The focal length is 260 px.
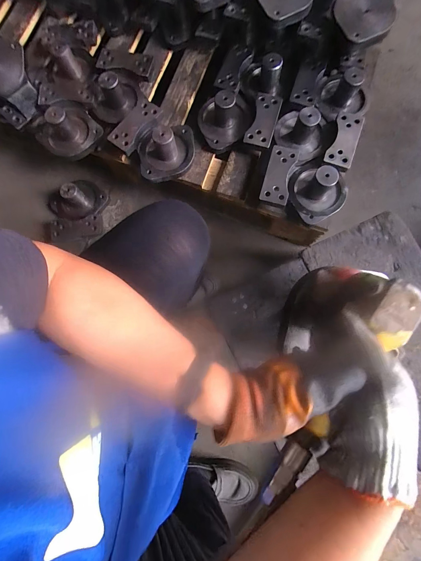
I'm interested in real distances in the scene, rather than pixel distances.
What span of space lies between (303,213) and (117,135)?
49.5 centimetres

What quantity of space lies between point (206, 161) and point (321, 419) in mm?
618

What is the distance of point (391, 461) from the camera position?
0.653 ft

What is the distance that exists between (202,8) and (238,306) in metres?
0.741

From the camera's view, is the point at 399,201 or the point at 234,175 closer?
the point at 234,175

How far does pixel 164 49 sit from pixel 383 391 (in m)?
0.966

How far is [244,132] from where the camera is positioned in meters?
0.647

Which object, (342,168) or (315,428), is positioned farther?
(342,168)

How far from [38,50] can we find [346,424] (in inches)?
45.04

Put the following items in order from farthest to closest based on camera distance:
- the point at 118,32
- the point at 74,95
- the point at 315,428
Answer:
the point at 118,32 > the point at 74,95 > the point at 315,428

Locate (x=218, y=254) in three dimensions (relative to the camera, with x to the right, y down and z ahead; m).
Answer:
(0.024, -0.079, 0.782)

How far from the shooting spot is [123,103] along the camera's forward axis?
2.220ft

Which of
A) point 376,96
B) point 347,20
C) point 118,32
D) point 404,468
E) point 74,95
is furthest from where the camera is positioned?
point 376,96

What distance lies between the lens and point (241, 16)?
0.647 metres

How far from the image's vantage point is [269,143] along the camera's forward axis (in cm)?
63.2

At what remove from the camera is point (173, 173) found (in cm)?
64.4

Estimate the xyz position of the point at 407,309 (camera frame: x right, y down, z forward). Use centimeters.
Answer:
(18.0, 2.7, 23.7)

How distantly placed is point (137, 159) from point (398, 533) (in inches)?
41.13

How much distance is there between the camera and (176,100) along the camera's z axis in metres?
0.722

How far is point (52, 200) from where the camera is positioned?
80.9 cm

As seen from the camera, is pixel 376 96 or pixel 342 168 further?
pixel 376 96

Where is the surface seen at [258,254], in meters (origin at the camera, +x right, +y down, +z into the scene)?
(0.143, -0.077, 0.768)

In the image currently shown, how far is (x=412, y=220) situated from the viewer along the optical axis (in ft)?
2.578
